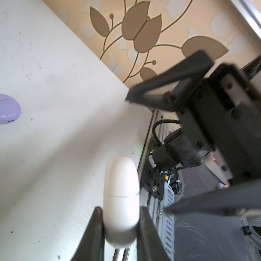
[request] camera to the white case near [121, 193] distance pls
Report lengths in millimetres. Answer in JSON.
[reply] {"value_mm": 79}
[request] Depth of the spot at [253, 88] from the viewer? Report lengths in millimetres. Answer in JSON.
[reply] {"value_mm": 133}
[request] Is the camera more than 59 millimetres away from the spot at [111, 228]? Answer in JSON.
[reply] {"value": true}
[request] Would the lavender charging case near [1, 108] be more than 140 millimetres from the camera in this shot? Answer in JSON.
[reply] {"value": true}
[request] How far away does the spot at [126, 204] sit from the point where this was shot? Report lengths in millimetres. Answer in JSON.
[reply] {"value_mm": 77}
[request] i need the depth for the spot at [56, 221]
Report lengths in millimetres. Answer in JSON.
[reply] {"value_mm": 209}
[request] Work out whether the spot at [80, 181] or the spot at [174, 101] is the more distant one. Answer in JSON.
[reply] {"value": "spot at [80, 181]"}
